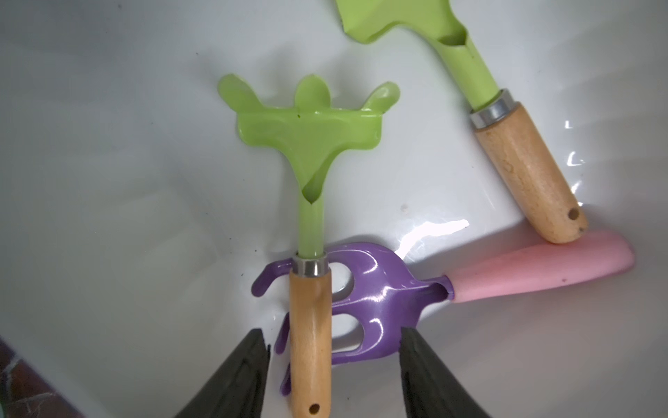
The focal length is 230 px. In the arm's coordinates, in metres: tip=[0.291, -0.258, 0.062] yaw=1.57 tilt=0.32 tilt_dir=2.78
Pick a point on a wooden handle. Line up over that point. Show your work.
Wooden handle: pixel (311, 325)
Going straight down, the gripper lands at: (328, 306)
Error right in the image: about -0.009 m
Error up in the image: about -0.008 m
Image right, in the arm's axes = (cos(yaw), sin(yaw)) = (cos(1.57), sin(1.57)) = (0.001, 1.000)
Image up, in the arm's axes = (-sin(yaw), cos(yaw)) = (-1.000, 0.001)
Move = error right * image right + error up * image up = -0.009 * (0.001, 1.000) + (-0.008) * (-1.000, 0.001) = (0.008, -0.009) m
Target = tip + move = (0.291, -0.258) + (0.008, -0.009) = (0.299, -0.267) m
Length of the move = sqrt(0.008^2 + (-0.009)^2) = 0.012 m
Already lined up (within 0.02 m)? 0.012 < 0.02, so yes
